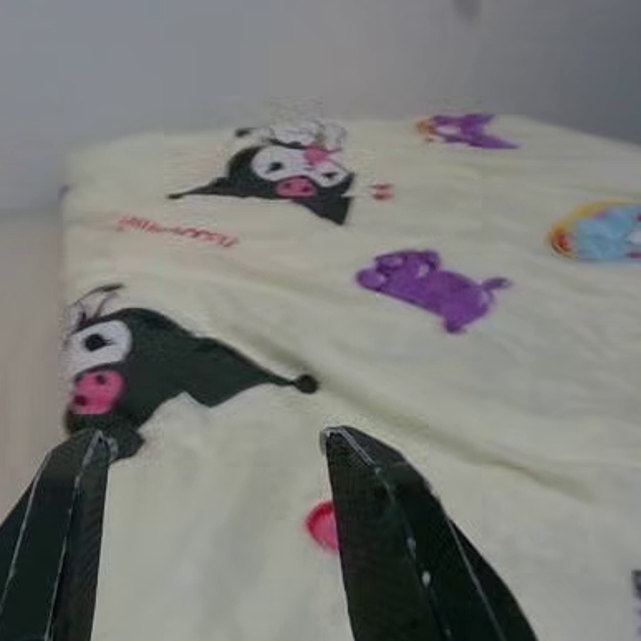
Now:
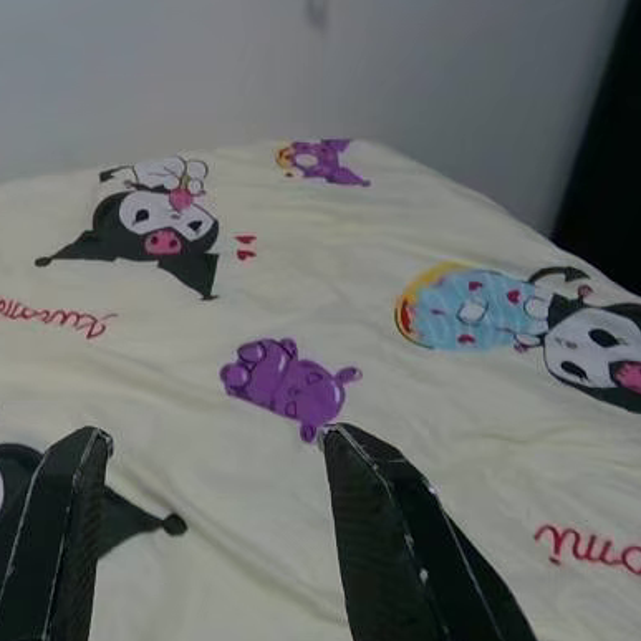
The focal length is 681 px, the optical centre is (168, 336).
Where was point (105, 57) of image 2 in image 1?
[252, 19]
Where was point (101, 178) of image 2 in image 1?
[237, 134]
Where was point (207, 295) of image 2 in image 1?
[342, 224]
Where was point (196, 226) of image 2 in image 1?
[330, 176]
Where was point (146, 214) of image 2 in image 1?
[279, 165]
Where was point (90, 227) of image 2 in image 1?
[222, 174]
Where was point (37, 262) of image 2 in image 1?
[170, 196]
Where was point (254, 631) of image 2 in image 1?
hidden
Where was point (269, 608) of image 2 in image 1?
[414, 450]
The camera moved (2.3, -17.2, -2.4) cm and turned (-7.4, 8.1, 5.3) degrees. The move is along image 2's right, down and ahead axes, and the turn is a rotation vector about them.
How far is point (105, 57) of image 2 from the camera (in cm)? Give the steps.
In image 1: (252, 19)
Lens distortion: small
With the camera's turn undone = (252, 19) rotated by (7.4, -8.1, -5.3) degrees = (122, -96)
Shift in y = -96 - 57 = -153 px
Pixels from centre = -96 - 336 = -432 px
Depth = (focal length * move down - pixels from centre * move ahead) / shift = (681 * (-17.2) - (-432) * (-2.4)) / (-153) = (-11713.2 - 1036.8) / (-153) = -12750 / (-153) = 83.3 cm
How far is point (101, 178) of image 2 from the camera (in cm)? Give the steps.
In image 1: (237, 134)
Lens distortion: small
With the camera's turn undone = (237, 134) rotated by (7.4, -8.1, -5.3) degrees = (117, 33)
Shift in y = 33 - 178 = -145 px
Pixels from centre = 33 - 336 = -303 px
Depth = (focal length * move down - pixels from centre * move ahead) / shift = (681 * (-17.2) - (-303) * (-2.4)) / (-145) = (-11713.2 - 727.2) / (-145) = -12440.4 / (-145) = 85.8 cm
